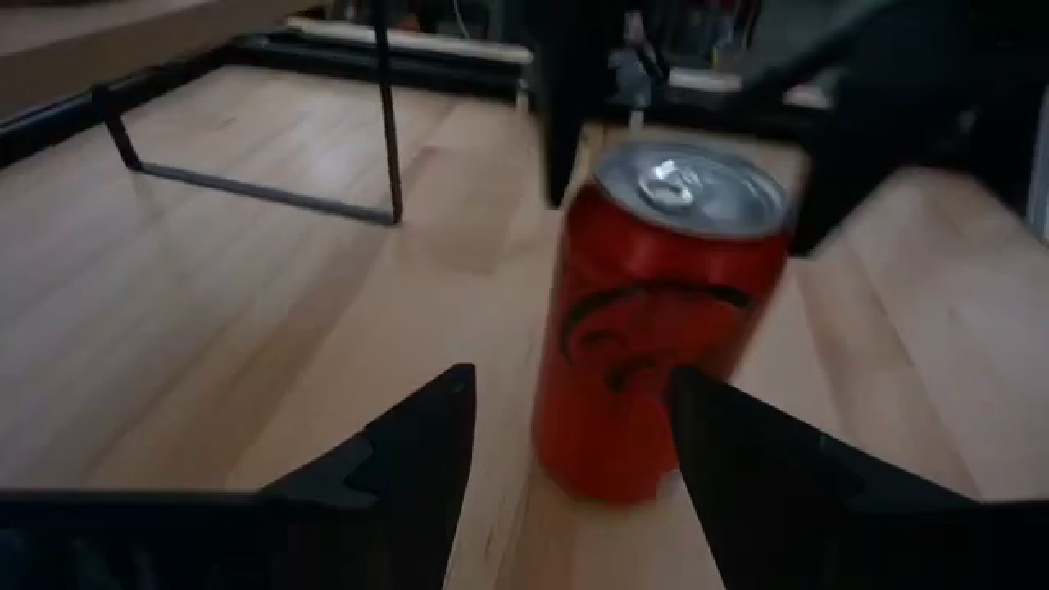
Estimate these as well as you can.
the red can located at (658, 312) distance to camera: 5.4 inches
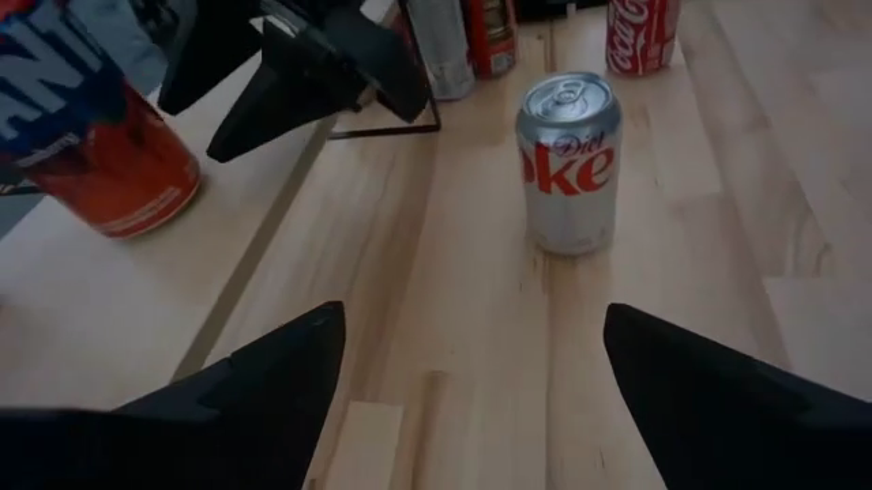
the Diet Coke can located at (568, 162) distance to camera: 10.4 inches
